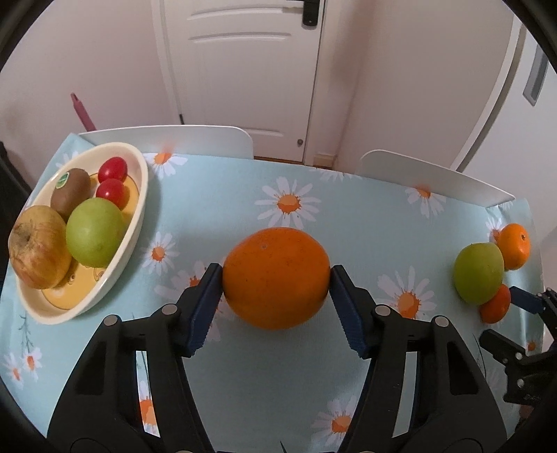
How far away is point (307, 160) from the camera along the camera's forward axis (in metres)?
1.28

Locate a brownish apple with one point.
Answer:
(38,247)

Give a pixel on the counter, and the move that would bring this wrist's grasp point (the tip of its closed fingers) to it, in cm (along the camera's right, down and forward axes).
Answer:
(348, 216), offset (6.0, -3.2, 4.3)

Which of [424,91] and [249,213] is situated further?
[424,91]

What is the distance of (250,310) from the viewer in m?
0.09

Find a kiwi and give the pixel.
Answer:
(71, 190)

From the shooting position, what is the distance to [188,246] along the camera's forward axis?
0.15m

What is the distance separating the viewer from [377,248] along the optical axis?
0.517ft

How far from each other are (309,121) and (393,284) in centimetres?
106.6

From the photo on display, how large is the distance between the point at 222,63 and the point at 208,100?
0.24 metres

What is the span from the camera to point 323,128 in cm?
108.1

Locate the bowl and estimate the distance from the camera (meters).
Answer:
(138, 223), 0.126 meters

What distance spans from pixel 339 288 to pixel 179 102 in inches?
50.76

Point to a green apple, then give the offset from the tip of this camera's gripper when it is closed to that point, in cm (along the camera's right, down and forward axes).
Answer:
(95, 232), offset (-11.7, -2.2, -3.0)

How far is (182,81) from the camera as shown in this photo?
2.974 ft

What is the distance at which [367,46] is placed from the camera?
624 millimetres

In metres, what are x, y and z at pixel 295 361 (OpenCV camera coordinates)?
(0.011, 0.092, 0.110)

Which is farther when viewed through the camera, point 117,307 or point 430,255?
point 430,255

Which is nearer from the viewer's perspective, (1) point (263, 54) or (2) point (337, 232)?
(2) point (337, 232)

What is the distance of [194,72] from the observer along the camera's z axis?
34.19 inches

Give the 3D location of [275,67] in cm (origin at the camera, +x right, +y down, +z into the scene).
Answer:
(-1.0, -67.6, 83.2)

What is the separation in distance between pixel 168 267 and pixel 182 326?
8.9 centimetres
